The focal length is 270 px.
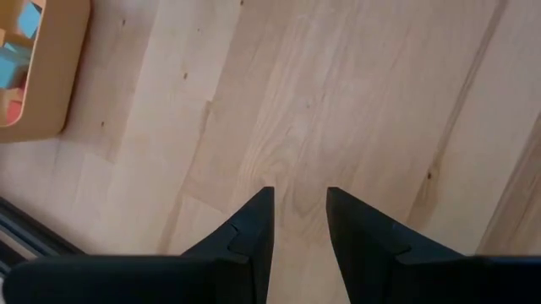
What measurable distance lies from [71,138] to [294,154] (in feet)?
0.867

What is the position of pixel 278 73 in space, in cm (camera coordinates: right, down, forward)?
(0.5, -6.9, 23.3)

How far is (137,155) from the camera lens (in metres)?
0.283

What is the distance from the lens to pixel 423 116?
0.198m

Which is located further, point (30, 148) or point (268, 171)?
point (30, 148)

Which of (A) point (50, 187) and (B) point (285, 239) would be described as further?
(A) point (50, 187)

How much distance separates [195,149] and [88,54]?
17.6 cm

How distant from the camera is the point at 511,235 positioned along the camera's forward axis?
18.2 centimetres

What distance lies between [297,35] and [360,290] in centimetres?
20.5

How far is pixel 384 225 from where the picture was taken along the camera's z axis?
72 mm

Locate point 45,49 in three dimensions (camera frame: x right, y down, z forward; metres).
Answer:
(-0.221, -0.103, 0.264)

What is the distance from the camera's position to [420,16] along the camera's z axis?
0.650 ft

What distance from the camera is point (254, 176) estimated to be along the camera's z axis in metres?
0.241

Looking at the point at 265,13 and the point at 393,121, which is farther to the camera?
the point at 265,13

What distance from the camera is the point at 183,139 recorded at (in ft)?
0.868

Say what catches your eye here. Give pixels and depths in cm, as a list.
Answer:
- bin (38, 76): 26.7 cm

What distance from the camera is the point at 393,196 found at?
20.5cm

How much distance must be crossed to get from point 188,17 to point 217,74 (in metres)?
0.066
